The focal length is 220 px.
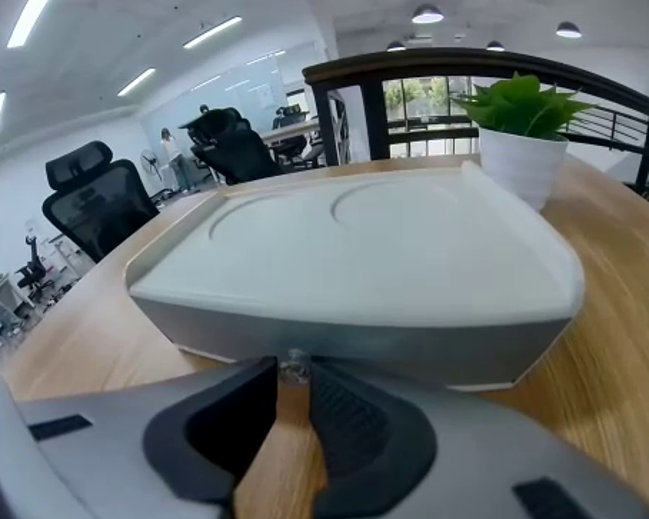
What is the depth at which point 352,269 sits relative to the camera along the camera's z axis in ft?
0.323

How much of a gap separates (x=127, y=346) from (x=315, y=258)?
21.7 centimetres

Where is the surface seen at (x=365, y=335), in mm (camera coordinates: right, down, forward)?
(16, 30, 83)

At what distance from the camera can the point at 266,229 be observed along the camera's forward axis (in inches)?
5.61

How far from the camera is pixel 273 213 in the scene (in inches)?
6.27

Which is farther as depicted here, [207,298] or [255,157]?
[255,157]

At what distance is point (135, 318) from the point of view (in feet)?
0.621

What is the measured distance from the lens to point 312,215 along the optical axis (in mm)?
145

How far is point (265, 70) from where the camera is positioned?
3395 millimetres

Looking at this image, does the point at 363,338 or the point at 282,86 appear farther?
the point at 282,86

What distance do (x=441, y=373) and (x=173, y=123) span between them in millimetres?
6031

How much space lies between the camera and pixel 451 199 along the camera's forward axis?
5.02 inches

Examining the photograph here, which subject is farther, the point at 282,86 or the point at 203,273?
the point at 282,86

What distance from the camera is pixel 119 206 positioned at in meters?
0.745

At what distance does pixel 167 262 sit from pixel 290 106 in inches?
167.55

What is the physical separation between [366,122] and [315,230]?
60.0cm

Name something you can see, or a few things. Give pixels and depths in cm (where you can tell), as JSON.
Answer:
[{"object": "small metal drawer knob", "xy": [292, 368]}, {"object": "box", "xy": [362, 250], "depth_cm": 10.7}]

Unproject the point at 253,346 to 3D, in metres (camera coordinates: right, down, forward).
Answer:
(-0.041, 0.052, 0.118)
